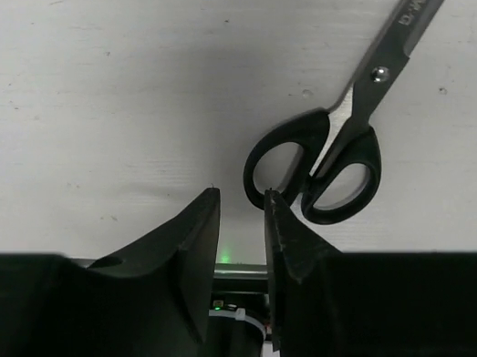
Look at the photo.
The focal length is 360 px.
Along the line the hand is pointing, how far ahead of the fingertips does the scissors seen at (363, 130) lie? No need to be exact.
1in
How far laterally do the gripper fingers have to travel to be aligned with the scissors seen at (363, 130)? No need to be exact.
right by 2in
